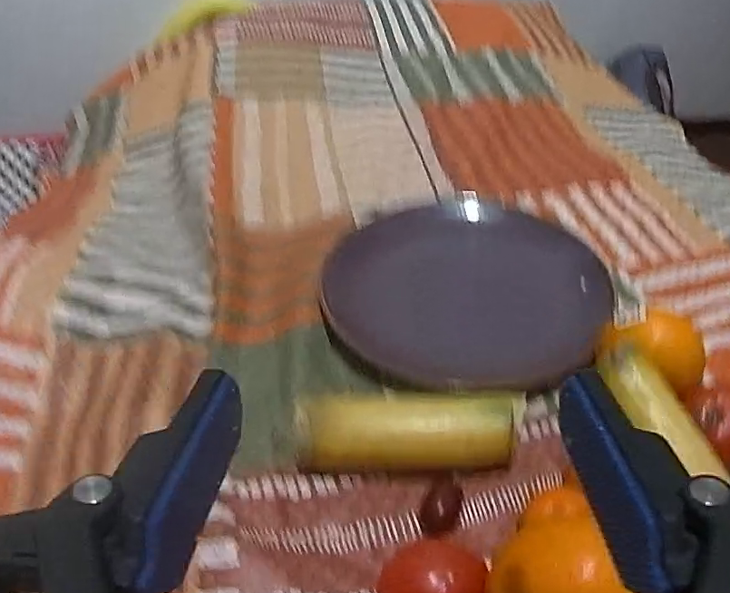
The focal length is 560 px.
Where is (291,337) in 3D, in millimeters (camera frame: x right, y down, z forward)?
(-48, 27, 362)

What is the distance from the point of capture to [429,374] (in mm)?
327

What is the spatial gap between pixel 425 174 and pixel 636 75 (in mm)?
1271

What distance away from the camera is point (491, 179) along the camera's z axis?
514 millimetres

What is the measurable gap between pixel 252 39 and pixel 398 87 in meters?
0.190

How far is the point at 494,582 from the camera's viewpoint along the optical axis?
0.188 meters

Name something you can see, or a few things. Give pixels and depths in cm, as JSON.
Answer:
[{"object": "empty purple plate", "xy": [464, 291], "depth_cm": 38.9}, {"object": "dark grape", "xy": [442, 507], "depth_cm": 25.0}]

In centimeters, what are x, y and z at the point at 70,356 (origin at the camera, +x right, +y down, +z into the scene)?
(-19.5, 4.4, 33.2)

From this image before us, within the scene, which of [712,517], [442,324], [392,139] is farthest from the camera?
[392,139]

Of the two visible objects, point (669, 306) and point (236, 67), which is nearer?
point (669, 306)

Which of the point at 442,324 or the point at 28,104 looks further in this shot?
the point at 28,104

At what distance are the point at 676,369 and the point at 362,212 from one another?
0.286m

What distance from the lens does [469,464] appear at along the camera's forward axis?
10.59 inches

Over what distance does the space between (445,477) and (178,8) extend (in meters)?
1.341

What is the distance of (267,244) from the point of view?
437 mm

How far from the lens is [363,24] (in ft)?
2.315

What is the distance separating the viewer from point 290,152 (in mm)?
520

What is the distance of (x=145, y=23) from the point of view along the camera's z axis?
3.993 ft
